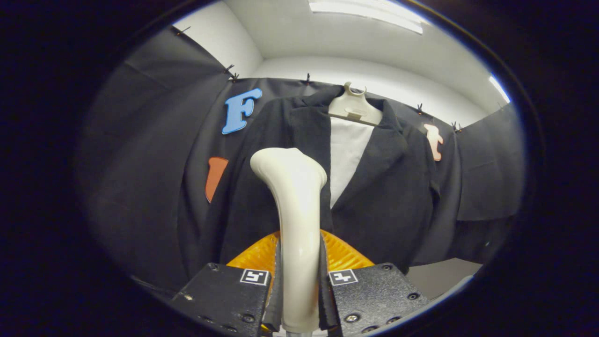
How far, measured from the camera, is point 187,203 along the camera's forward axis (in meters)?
0.68

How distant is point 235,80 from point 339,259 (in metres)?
1.30

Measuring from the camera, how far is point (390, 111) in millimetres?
267

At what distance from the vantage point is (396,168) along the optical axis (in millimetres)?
226

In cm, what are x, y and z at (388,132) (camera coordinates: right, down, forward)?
(15.0, -8.6, 23.1)

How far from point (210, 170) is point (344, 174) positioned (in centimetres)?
75.8

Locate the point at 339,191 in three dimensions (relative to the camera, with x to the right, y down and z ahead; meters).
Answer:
(0.051, 0.027, 0.212)

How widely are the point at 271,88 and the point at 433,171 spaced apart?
100.3cm

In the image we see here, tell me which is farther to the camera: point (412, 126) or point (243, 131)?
point (243, 131)

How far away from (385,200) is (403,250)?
0.11 metres

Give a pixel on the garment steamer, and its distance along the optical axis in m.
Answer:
[295, 224], 0.113 m

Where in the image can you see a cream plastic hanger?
(354,106)

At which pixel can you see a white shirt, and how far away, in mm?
[348,154], 239 mm

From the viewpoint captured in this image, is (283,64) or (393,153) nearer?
(393,153)

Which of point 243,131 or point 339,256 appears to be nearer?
point 339,256

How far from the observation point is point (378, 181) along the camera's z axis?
0.21 m

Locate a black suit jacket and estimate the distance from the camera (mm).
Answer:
[383,196], 210 mm

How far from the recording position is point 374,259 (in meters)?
0.18

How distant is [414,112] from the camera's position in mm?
768

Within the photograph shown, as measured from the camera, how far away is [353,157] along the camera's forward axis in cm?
23.5

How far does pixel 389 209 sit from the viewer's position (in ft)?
0.67
